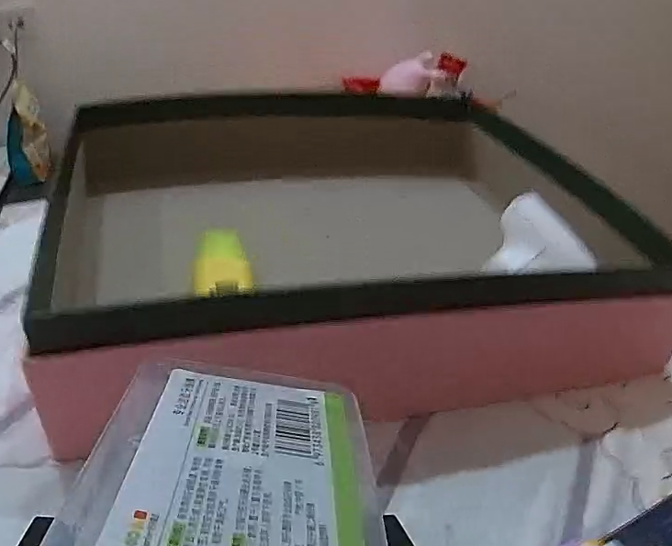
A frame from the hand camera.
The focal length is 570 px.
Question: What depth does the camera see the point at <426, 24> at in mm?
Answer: ~1381 millimeters

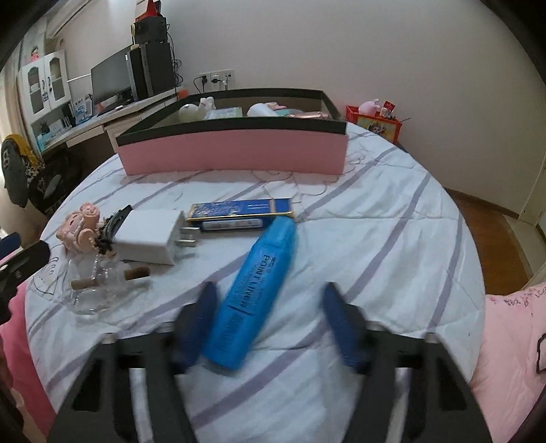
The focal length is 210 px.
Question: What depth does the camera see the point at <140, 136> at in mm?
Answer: ~197 millimeters

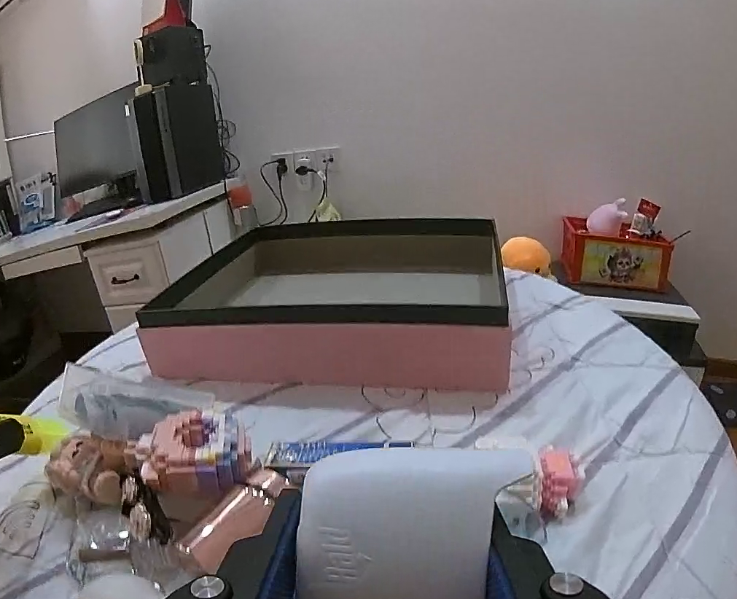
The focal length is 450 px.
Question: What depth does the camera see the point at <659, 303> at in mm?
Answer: ~1092 millimeters

